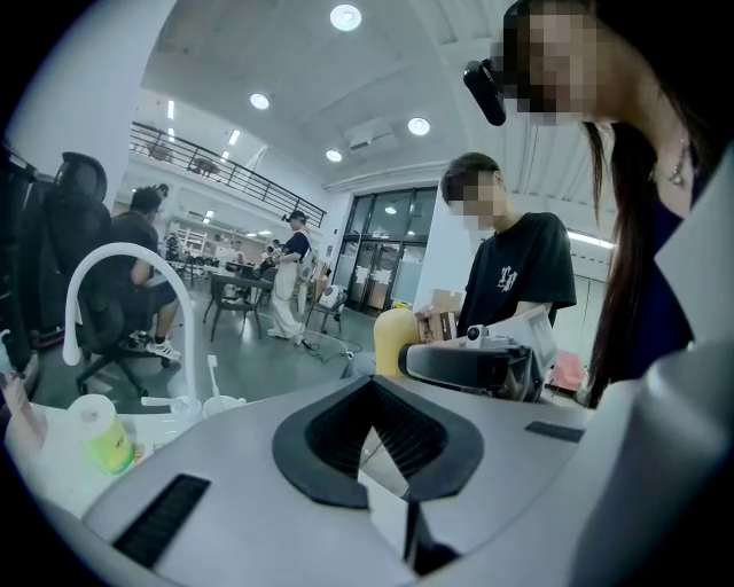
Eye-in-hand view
What is the distance between the camera and the spot at (336, 303)?
1. 9.1 feet
2. 5.1 feet
3. 2.9 feet
1
Is the spot at (435, 271) further back in the scene than the spot at (219, 327)?
1. Yes
2. No
1
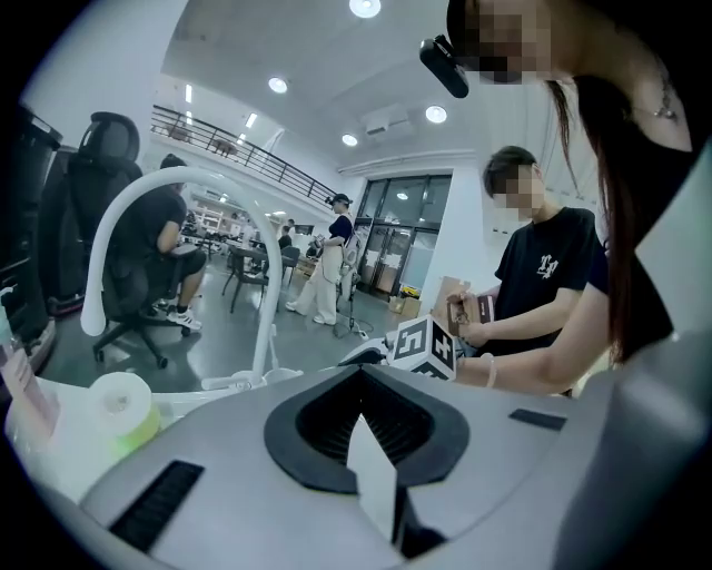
What is the distance between the camera and the spot at (422, 334)?
1. 3.3 feet
2. 0.3 feet
3. 1.5 feet
4. 0.7 feet
4
Is the spot at (220, 274) further back in the scene than the spot at (405, 241)?
1. No
2. Yes
1
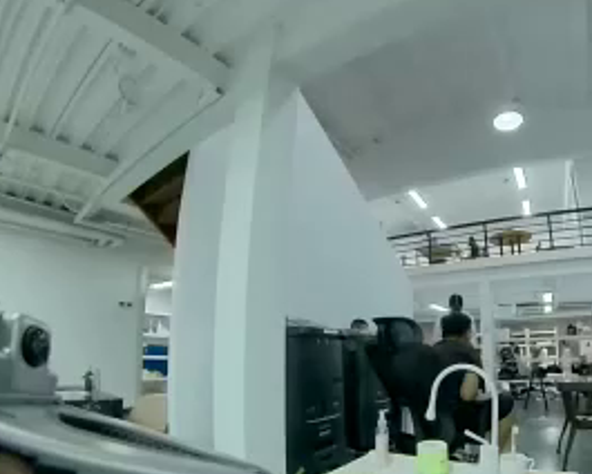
What is the distance between the camera and the spot at (360, 164)?
1. 23.7 feet
2. 48.2 feet
3. 11.6 feet
1
Is the spot at (287, 166) further back in the scene than the spot at (380, 403)?
1. Yes
2. No
2
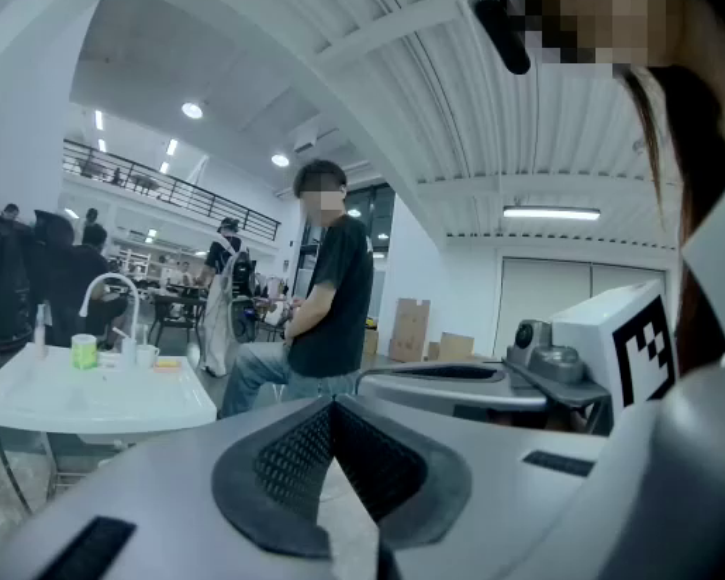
What is the distance between the camera and the spot at (324, 133)?
1. 28.2 feet
2. 15.3 feet
2
Is the spot at (503, 294) further back in the scene than the spot at (332, 97)?
1. No
2. Yes
2
